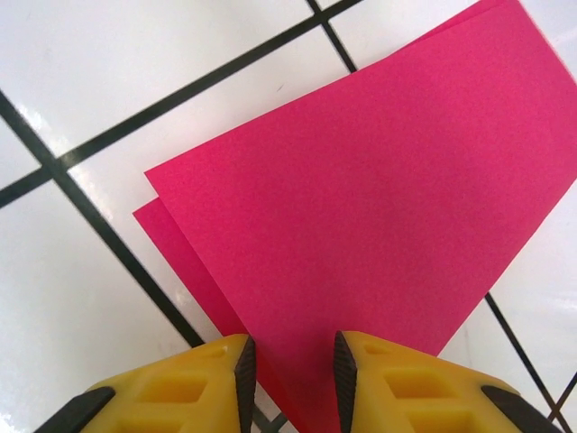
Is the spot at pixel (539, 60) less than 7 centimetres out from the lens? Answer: no
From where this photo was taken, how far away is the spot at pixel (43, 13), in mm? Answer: I'd say 94 millimetres.
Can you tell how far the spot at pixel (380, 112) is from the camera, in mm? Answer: It's roughly 129 millimetres from the lens.
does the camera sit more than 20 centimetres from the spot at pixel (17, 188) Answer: no
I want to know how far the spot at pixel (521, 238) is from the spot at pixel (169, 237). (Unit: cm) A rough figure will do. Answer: 14 centimetres or so.
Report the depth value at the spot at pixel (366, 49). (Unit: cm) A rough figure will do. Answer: Looks like 13 centimetres.
